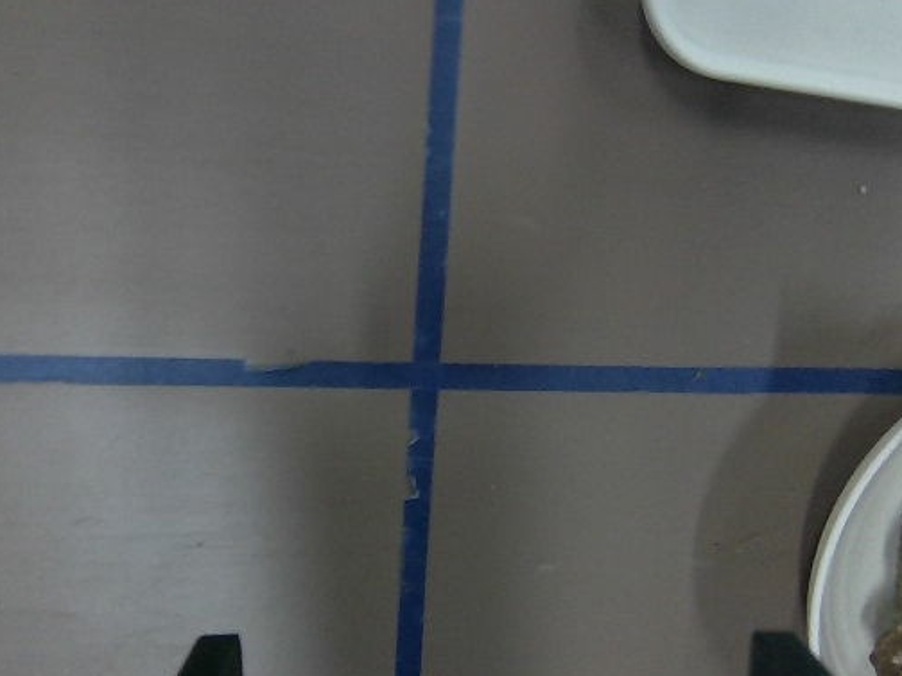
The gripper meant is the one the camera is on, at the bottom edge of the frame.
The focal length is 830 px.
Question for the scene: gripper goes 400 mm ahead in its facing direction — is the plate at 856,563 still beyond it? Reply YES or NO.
NO
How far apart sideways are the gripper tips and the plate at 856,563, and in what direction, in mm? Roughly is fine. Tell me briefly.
Best guess: 152 mm right.
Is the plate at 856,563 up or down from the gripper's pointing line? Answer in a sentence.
Shift down.
